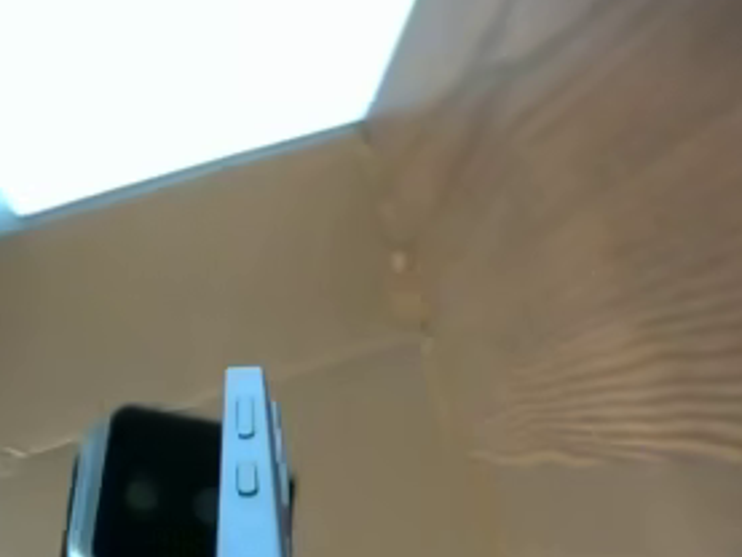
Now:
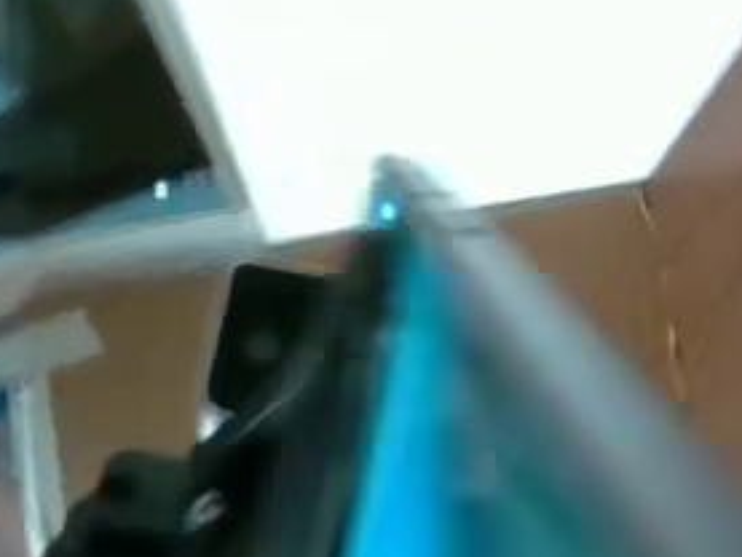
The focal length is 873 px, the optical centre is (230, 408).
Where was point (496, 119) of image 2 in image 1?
[210, 83]
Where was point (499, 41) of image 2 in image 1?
[193, 17]
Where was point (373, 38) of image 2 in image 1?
[72, 24]
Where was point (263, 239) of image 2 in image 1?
[11, 216]
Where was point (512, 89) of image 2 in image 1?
[217, 57]
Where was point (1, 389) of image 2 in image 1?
out of view
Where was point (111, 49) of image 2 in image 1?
out of view
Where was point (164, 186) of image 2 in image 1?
out of view
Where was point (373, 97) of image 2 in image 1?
[87, 76]
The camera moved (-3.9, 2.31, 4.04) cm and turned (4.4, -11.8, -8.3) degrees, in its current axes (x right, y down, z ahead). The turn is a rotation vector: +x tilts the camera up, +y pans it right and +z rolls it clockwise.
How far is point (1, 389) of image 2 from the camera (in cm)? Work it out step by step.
Match in image 1: out of view, so can't triangulate
Depth: about 86.4 cm
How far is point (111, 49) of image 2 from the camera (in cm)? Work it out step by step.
Match in image 1: out of view, so can't triangulate
Depth: about 69.7 cm
